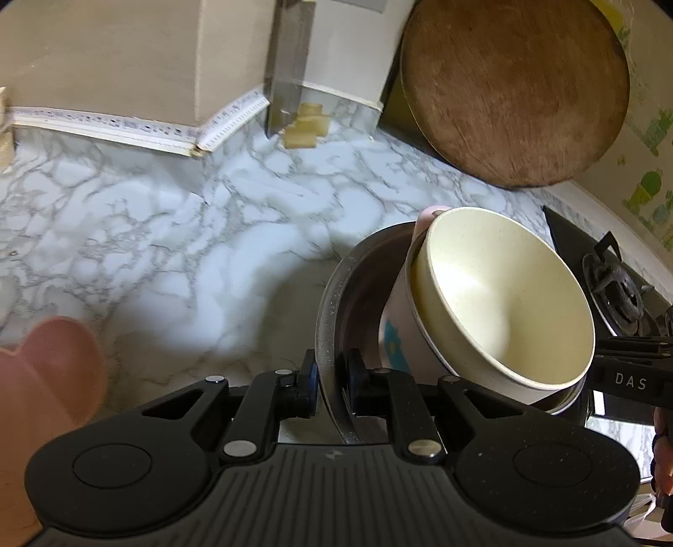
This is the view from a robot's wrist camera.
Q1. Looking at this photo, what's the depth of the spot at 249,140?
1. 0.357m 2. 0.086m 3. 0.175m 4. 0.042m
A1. 1. 0.357m

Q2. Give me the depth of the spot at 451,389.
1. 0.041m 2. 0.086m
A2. 2. 0.086m

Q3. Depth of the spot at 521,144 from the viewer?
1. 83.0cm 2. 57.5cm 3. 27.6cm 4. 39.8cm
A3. 4. 39.8cm

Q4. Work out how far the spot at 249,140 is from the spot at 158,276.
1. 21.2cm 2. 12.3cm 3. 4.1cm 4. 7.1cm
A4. 1. 21.2cm

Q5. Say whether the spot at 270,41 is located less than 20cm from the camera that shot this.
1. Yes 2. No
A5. 2. No

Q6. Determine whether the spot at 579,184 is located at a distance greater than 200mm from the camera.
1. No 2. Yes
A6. 2. Yes

